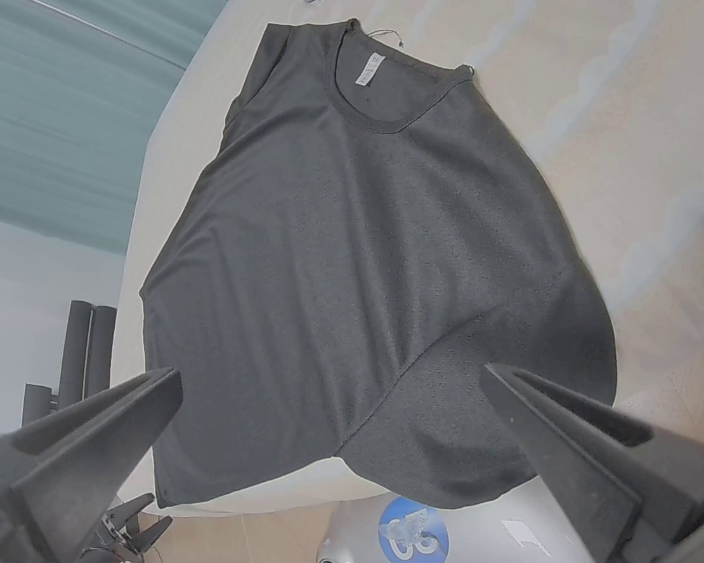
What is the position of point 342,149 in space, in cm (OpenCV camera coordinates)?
(-0.7, -10.7, 25.3)

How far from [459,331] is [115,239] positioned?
9.168 feet

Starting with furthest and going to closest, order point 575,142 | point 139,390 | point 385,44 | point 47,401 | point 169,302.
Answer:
1. point 47,401
2. point 169,302
3. point 385,44
4. point 575,142
5. point 139,390

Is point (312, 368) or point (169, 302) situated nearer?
point (312, 368)

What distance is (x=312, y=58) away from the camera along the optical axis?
31.0 cm

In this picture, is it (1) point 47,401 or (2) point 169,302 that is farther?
(1) point 47,401

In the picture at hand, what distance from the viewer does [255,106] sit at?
38.7cm

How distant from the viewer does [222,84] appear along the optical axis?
1.890 ft

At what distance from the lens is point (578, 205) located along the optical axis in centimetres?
13.6

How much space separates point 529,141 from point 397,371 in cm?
14.4

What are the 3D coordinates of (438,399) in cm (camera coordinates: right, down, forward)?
(4.4, 6.0, 16.5)

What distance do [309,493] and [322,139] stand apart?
301 millimetres

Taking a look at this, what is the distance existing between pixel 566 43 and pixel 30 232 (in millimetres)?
3078

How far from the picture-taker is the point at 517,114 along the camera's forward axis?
0.159 meters

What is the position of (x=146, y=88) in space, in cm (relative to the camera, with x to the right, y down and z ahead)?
(-108.3, -97.4, 132.2)

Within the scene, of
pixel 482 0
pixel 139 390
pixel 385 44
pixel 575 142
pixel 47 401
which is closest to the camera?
pixel 139 390

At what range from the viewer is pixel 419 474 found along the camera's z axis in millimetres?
175

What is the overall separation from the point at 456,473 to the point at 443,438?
0.023 metres

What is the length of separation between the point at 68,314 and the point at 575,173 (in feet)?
9.123

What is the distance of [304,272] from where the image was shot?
26.3 cm

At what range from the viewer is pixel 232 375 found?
312 millimetres

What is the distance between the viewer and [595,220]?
13.0cm
